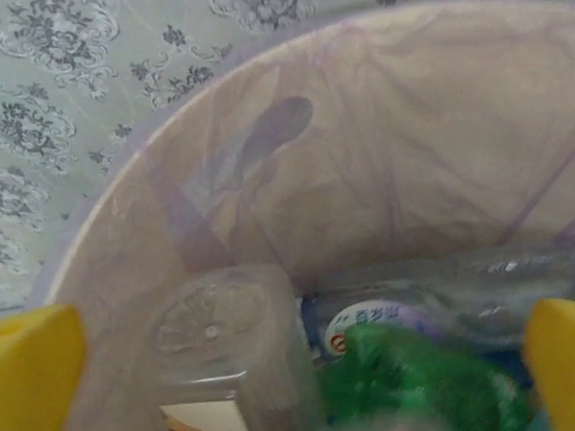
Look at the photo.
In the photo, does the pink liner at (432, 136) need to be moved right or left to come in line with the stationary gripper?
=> left
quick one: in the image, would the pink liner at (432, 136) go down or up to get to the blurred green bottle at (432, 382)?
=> down
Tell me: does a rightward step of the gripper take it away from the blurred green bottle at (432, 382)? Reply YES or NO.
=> NO
